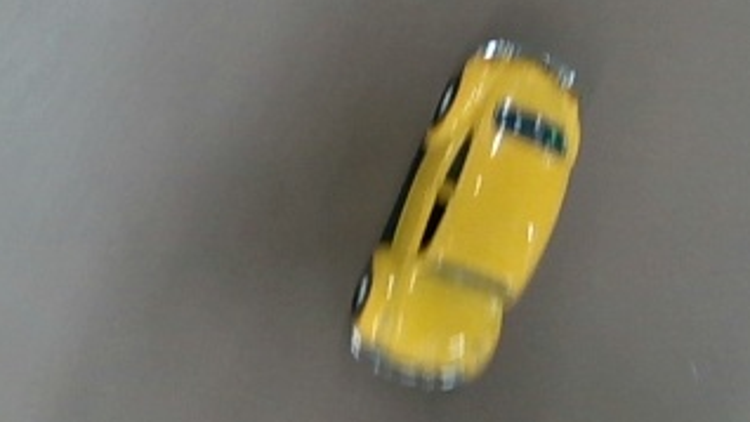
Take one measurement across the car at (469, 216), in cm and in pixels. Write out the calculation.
Actual size ≈ 4.9 cm
Edge pixels: (401, 186), (543, 249)
Apparent size = √((543 − 401)² + (249 − 186)²) = 155 px
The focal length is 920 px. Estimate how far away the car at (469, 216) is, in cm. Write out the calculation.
Depth = focal length × actual size / apparent size = 920 × 4.9 / 155 = 29.1 cm
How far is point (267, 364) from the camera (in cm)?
30.5
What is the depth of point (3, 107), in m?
0.271
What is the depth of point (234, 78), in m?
0.284
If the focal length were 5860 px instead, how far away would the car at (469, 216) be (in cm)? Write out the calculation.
Depth = focal length × actual size / apparent size = 5860 × 4.9 / 155 = 185.3 cm
